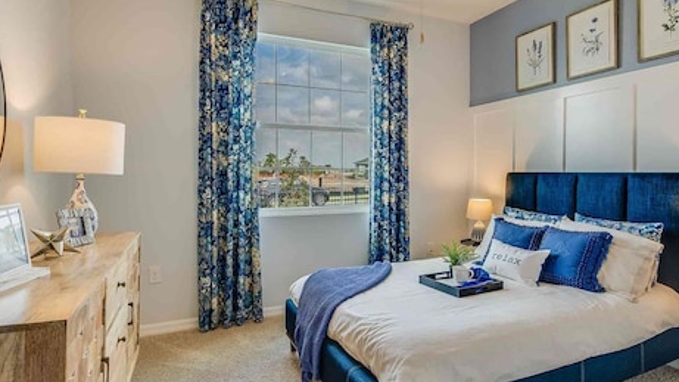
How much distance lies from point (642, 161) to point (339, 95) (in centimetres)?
257

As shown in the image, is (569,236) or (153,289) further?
(153,289)

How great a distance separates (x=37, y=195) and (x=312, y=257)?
2.11 meters

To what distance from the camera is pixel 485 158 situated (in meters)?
4.22

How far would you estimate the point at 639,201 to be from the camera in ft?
8.68

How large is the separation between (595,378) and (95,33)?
13.0 feet

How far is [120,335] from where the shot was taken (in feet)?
6.48

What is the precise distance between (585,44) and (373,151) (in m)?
1.98

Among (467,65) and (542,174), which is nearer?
(542,174)

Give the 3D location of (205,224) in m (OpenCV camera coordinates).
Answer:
(-1.07, 0.28, 3.42)

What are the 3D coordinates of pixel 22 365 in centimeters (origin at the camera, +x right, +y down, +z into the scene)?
(-80, 44, 109)

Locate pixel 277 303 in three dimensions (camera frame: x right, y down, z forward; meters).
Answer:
(-0.55, 1.03, 3.79)

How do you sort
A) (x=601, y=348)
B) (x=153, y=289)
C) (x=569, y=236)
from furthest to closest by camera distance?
(x=153, y=289) > (x=569, y=236) > (x=601, y=348)

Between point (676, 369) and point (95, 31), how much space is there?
468cm

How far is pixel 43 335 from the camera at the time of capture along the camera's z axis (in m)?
1.10

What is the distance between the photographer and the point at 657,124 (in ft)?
8.78

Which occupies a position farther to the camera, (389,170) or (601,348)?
(389,170)

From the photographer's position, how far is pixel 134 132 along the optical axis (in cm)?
336

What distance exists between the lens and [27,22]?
95.6 inches

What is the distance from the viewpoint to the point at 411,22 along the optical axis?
421 cm

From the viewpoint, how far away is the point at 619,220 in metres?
2.79

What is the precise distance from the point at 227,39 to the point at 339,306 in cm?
241

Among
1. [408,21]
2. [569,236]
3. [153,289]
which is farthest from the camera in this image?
[408,21]
